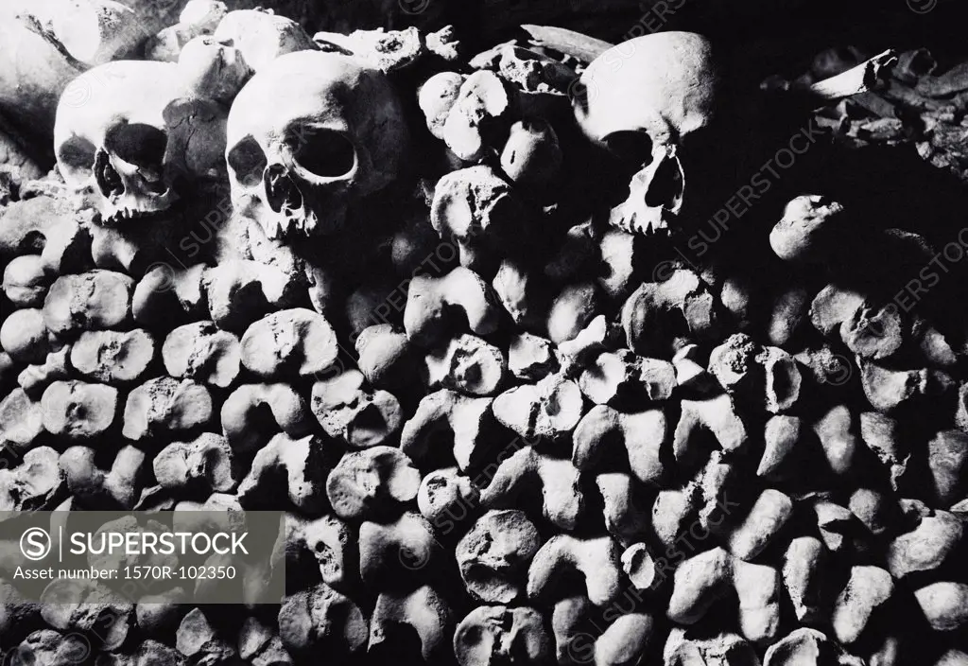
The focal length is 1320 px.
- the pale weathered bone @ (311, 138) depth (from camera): 1038 millimeters
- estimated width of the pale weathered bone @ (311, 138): 140 millimeters
